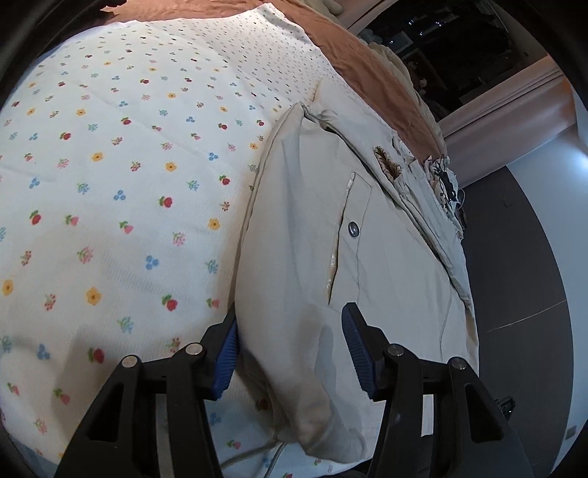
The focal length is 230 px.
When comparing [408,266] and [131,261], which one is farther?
[408,266]

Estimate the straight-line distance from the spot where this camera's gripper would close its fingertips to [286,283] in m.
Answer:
0.027

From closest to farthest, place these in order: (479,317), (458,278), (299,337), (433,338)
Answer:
(299,337) → (433,338) → (458,278) → (479,317)

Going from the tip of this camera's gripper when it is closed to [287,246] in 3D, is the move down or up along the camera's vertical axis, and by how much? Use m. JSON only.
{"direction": "up", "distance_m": 0.036}

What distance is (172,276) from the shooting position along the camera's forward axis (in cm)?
9.2

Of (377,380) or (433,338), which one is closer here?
(377,380)

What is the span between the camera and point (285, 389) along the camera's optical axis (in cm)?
8.0

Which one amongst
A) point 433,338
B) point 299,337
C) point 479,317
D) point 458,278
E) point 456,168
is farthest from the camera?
point 456,168

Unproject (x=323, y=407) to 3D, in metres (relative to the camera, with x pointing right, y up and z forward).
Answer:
(0.014, -0.068, 0.080)

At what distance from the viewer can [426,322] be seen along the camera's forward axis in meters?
0.236

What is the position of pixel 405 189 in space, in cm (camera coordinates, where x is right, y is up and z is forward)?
(19.3, 10.2, 34.3)

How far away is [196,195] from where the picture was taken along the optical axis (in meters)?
0.116

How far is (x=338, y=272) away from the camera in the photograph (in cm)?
15.4

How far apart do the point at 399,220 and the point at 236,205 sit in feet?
0.755

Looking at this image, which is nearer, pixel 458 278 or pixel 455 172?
pixel 458 278

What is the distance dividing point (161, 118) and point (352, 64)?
71.6cm

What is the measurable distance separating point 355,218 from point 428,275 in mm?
178

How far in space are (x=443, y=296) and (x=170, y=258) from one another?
384mm

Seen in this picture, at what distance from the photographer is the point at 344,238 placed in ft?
0.580

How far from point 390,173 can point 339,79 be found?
410mm

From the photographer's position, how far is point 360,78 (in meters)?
0.567

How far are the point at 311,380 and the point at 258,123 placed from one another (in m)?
0.196

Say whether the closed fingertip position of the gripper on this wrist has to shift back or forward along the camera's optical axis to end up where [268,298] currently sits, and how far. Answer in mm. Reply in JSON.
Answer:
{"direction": "back", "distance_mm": 30}

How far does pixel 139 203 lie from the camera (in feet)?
0.302

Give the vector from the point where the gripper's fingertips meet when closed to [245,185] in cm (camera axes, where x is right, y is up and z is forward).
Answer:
(-3.1, 7.7, 1.3)

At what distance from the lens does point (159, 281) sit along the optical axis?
8.7 centimetres

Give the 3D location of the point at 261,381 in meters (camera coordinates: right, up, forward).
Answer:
(-0.015, -0.063, 0.094)
